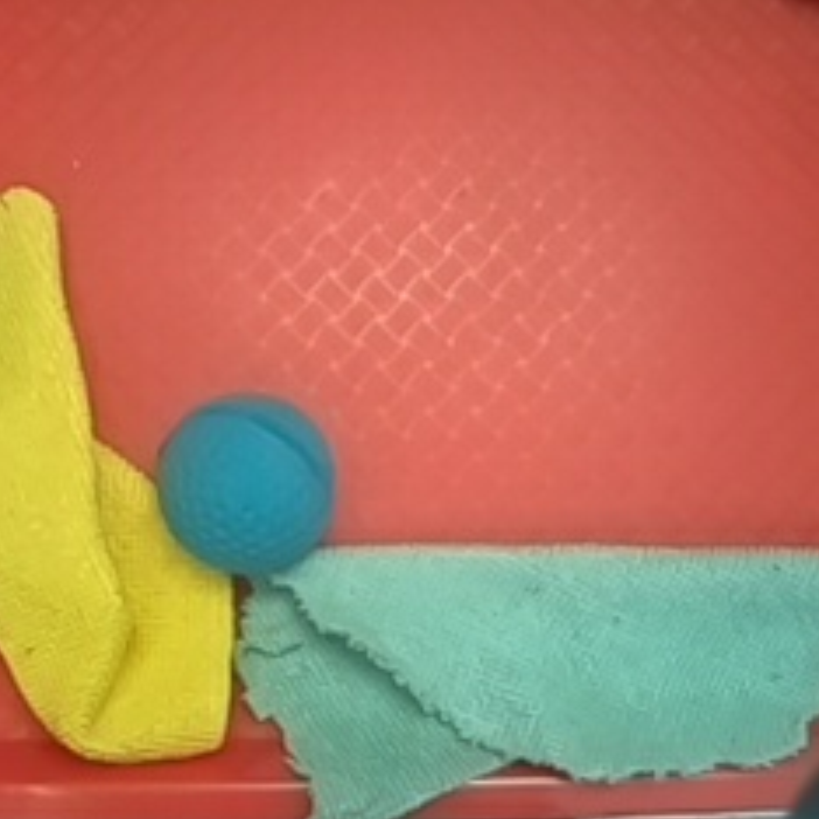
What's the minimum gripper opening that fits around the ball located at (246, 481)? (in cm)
about 4.1 centimetres
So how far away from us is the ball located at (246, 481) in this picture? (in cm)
about 25.8 centimetres
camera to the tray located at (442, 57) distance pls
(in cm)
about 30.2 centimetres
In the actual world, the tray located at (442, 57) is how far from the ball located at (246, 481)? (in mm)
about 128 millimetres
